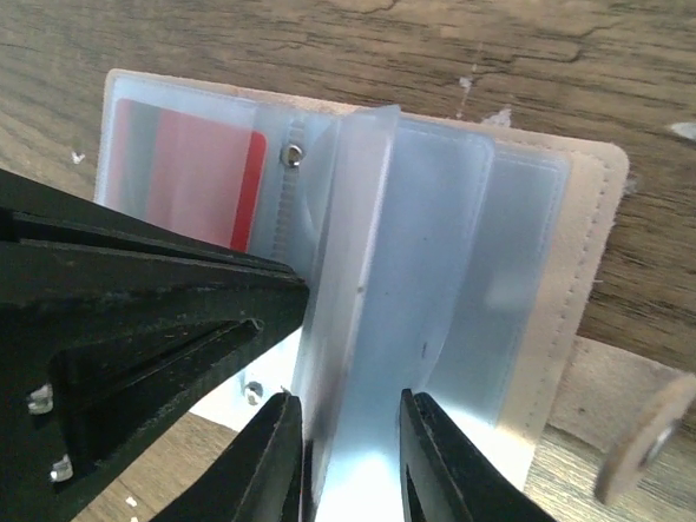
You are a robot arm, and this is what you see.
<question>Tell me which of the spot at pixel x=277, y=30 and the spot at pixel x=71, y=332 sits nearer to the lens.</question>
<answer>spot at pixel x=71, y=332</answer>
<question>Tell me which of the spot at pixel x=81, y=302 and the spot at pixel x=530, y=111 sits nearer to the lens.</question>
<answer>spot at pixel x=81, y=302</answer>
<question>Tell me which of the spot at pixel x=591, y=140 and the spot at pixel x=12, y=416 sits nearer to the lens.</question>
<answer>spot at pixel x=12, y=416</answer>
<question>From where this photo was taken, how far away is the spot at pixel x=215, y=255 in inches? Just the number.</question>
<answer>4.3</answer>
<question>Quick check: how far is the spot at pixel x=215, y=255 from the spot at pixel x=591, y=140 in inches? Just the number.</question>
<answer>3.4</answer>
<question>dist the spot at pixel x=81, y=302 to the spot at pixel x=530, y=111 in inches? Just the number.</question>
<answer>3.8</answer>
